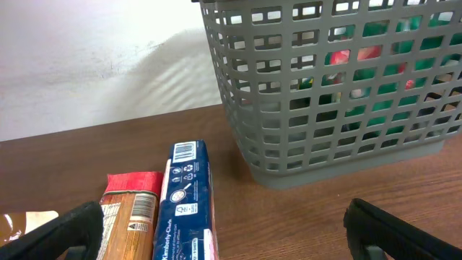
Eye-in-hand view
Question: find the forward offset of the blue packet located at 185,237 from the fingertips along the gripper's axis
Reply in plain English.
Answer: About 71 millimeters.

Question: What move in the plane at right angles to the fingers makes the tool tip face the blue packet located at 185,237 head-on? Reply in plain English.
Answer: Adjust 40 millimeters to the left and 101 millimeters down.

